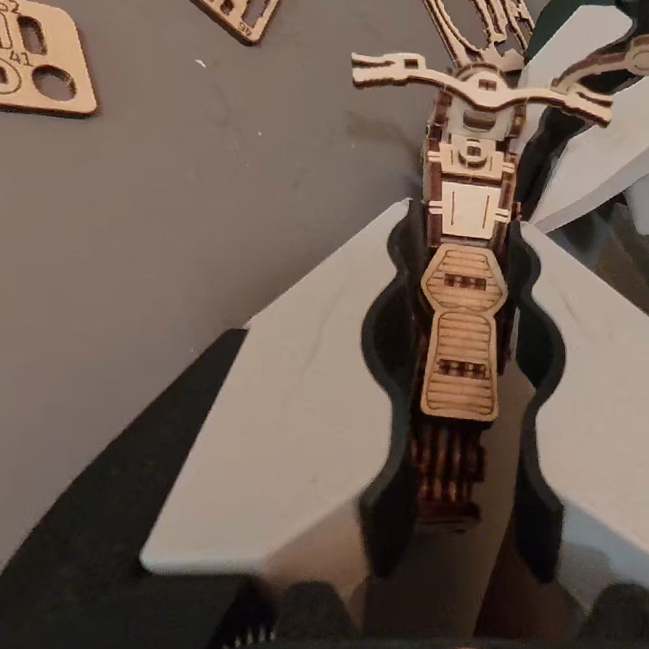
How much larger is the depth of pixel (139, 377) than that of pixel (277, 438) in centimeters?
4.3 cm

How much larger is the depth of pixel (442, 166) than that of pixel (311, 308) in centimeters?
3.0 cm

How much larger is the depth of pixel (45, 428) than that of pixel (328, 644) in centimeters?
5.8 cm

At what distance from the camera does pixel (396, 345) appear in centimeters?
9.9 cm

